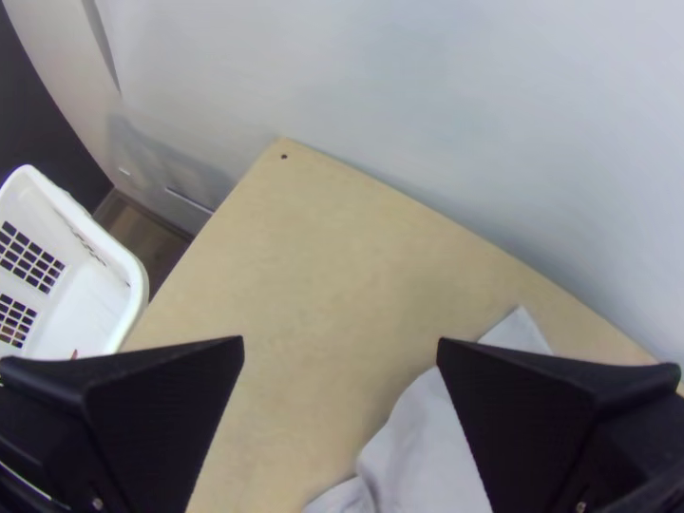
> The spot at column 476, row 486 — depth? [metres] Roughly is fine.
0.24 metres
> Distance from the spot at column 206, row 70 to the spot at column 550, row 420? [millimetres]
437 millimetres
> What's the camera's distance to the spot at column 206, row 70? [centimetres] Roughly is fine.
33 centimetres
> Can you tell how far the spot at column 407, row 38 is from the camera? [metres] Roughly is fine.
0.21 metres
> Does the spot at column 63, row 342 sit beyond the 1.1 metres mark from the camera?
no
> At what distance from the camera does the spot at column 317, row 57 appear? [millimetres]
265 millimetres
